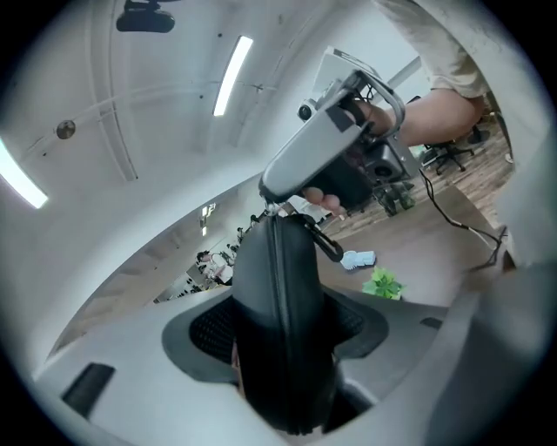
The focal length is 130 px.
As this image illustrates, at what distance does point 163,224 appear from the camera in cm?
177.0

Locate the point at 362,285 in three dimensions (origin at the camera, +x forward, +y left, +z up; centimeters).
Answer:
(36.4, -28.1, -20.5)

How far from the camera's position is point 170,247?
4.337 meters

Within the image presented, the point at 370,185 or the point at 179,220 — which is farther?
the point at 179,220

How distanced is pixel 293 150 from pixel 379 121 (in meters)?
0.090

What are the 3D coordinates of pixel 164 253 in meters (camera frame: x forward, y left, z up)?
(4.152, 4.404, -1.183)

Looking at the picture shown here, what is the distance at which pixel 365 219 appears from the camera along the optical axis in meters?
2.043

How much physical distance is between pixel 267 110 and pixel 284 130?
2.042ft

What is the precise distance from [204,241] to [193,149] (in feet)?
11.759

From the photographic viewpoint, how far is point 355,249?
53.7 cm

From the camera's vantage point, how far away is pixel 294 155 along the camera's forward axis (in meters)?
0.082

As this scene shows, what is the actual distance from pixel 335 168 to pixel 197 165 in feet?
10.181

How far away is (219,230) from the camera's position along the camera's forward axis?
5.233 metres

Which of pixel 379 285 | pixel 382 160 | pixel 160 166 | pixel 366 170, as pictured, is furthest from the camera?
pixel 160 166

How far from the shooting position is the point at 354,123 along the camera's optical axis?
7.3 cm

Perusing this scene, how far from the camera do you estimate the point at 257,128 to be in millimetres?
2856

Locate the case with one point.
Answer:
(283, 332)

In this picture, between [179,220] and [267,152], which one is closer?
[179,220]
